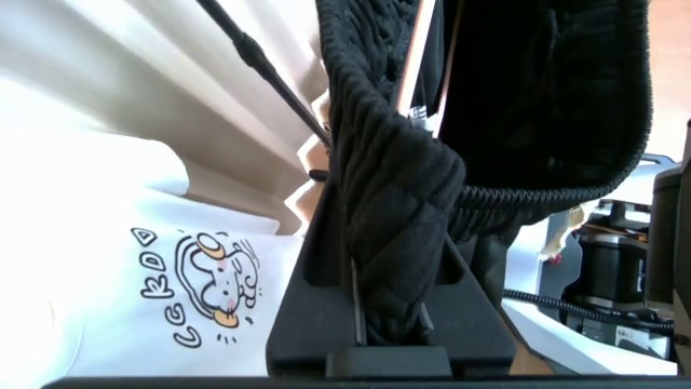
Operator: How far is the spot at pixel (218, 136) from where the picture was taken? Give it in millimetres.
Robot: Close to 816 mm.
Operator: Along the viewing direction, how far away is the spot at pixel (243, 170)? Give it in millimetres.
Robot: 982 mm.
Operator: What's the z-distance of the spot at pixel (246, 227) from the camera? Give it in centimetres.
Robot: The depth is 73.1 cm.
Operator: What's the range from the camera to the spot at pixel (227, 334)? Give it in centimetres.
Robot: I'd say 48.8 cm.
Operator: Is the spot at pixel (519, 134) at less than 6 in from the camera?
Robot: Nope.
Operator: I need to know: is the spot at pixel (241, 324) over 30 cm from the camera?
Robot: Yep.
